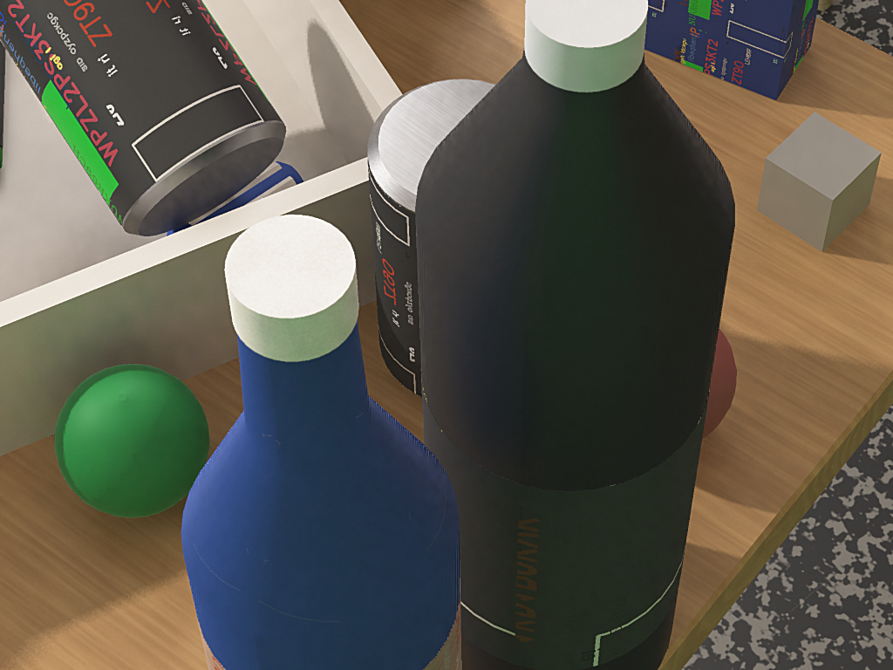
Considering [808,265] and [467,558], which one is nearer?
[467,558]

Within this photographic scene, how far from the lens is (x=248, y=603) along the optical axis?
0.56 metres

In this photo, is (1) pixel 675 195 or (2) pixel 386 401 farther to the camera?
(2) pixel 386 401

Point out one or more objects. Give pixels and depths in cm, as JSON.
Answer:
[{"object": "bottle", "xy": [316, 485], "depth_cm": 53.2}]

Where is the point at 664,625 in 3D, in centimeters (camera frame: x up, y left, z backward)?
(-10.0, -7.5, -73.5)

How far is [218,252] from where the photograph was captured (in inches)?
30.97

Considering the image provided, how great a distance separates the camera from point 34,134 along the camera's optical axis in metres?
0.91

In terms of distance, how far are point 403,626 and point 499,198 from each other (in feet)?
0.38

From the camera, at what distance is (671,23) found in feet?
3.00

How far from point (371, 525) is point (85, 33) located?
0.32 m

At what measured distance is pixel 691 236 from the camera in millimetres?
561

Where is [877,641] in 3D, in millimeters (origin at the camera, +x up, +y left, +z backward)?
(-247, -348, -1718)

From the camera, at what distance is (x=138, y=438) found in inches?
29.84

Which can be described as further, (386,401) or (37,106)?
(37,106)

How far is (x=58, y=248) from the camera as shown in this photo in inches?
34.32

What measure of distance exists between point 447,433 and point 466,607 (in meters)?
0.10

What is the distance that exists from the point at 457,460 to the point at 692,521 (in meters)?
0.18

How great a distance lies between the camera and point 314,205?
793 millimetres
